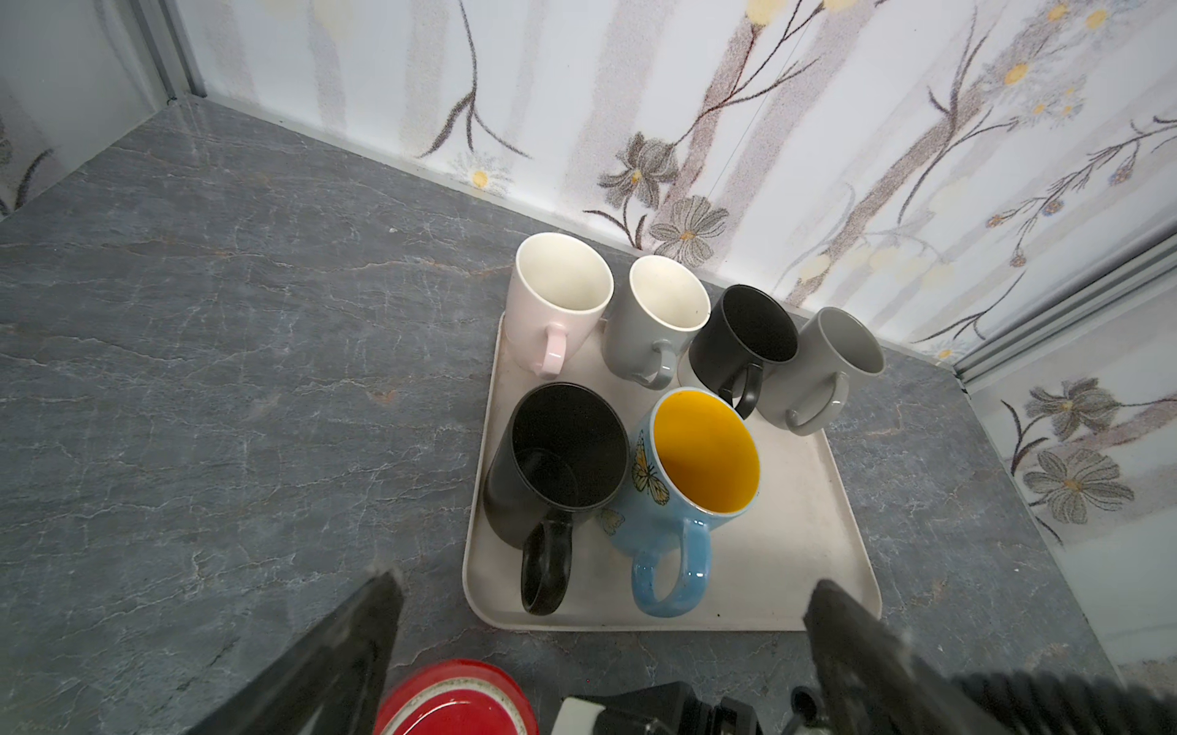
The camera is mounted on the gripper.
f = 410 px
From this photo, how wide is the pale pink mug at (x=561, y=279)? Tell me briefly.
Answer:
The pale pink mug at (x=561, y=279): about 0.070 m.
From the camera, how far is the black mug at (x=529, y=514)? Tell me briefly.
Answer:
I'd say 0.242 m.
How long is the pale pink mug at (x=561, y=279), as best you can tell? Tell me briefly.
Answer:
It's 0.110 m long.
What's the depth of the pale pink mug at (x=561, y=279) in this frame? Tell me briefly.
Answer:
I'd estimate 0.362 m.
